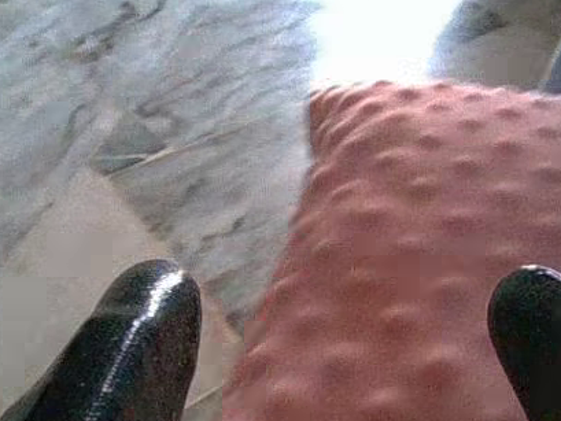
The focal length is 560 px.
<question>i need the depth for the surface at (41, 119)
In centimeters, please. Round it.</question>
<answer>It's about 82 centimeters away.</answer>
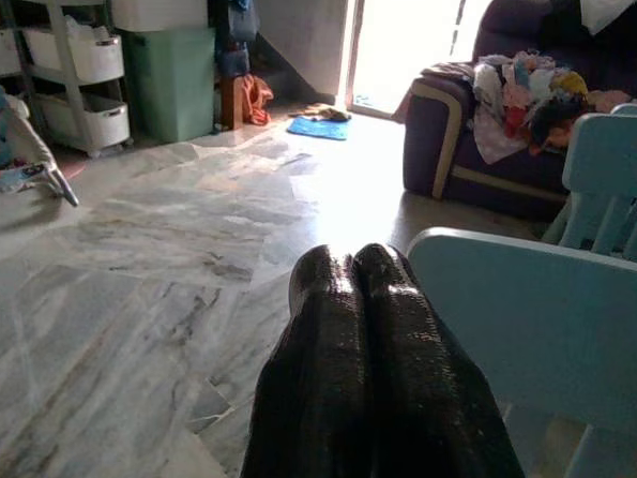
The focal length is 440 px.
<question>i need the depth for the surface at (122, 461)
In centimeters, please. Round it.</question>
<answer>It's about 91 centimeters away.</answer>
